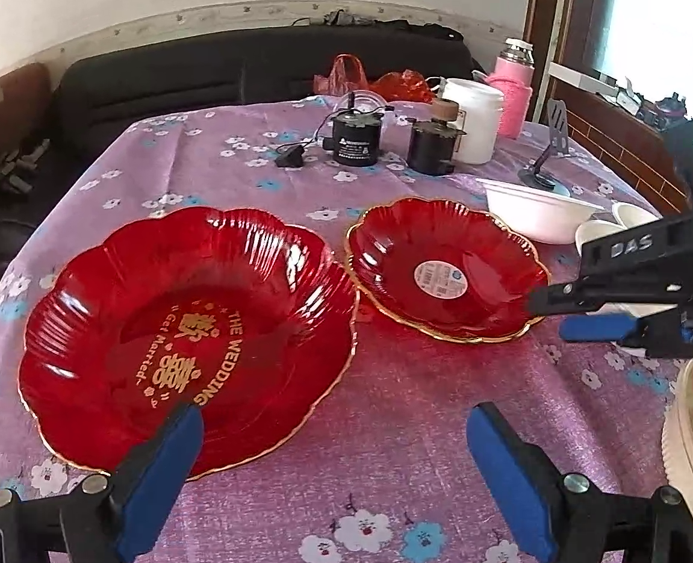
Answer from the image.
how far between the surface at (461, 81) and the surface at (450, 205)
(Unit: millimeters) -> 270mm
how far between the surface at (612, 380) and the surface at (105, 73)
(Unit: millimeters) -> 1722mm
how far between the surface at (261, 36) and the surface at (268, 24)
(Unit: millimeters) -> 198mm
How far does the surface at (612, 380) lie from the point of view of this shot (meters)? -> 0.224m
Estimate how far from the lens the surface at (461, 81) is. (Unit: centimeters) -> 45.5cm
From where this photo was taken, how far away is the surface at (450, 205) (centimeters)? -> 31.4cm
